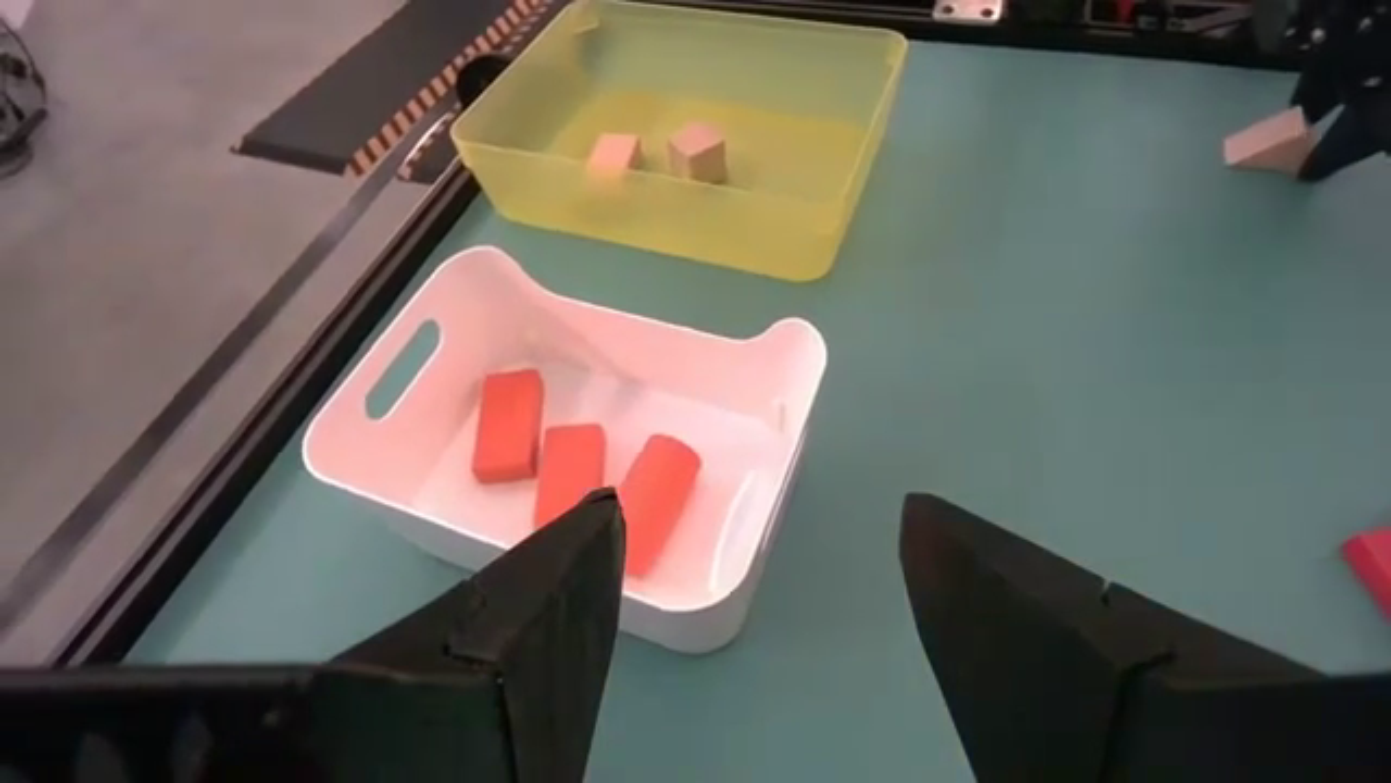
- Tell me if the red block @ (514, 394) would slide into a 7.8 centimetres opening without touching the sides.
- yep
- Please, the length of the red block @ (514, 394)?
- About 6.0 centimetres, I think.
